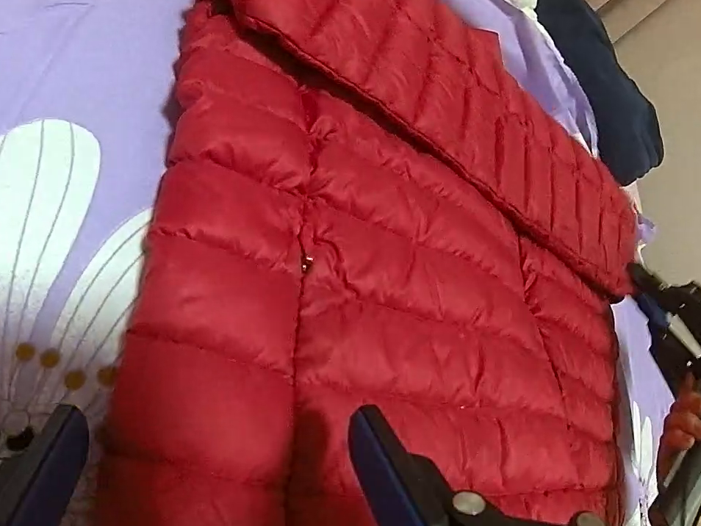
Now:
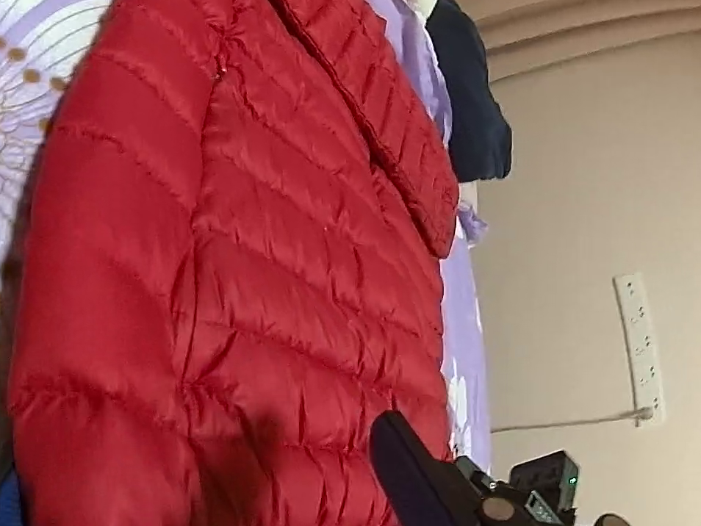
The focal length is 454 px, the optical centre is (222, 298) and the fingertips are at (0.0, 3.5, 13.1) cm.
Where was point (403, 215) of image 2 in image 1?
[569, 293]
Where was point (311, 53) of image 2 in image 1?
[425, 153]
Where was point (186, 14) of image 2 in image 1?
[246, 197]
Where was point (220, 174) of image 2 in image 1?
[318, 416]
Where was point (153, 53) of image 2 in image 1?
[212, 285]
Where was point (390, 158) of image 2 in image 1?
[541, 231]
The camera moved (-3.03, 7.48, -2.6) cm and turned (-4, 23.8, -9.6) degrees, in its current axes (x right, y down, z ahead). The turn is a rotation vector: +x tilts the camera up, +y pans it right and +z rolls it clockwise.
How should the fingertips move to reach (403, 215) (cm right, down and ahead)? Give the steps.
In image 1: (569, 293)
Lens distortion: too large to triangulate
Estimated depth ≈ 32.7 cm
Right of the camera ≈ 14.0 cm
Down from the camera ≈ -6.4 cm
From the fingertips = (right, down, depth) − fingertips = (14.0, -6.4, 32.7) − (0.0, 3.5, 13.1) = (14.0, -9.9, 19.6) cm
Is that point where the fingertips would close? no
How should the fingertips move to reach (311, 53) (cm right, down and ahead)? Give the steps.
In image 1: (425, 153)
Lens distortion: too large to triangulate
Estimated depth ≈ 24.5 cm
Right of the camera ≈ 5.4 cm
Down from the camera ≈ -14.9 cm
From the fingertips = (right, down, depth) − fingertips = (5.4, -14.9, 24.5) − (0.0, 3.5, 13.1) = (5.4, -18.4, 11.4) cm
Is that point where the fingertips would close? no
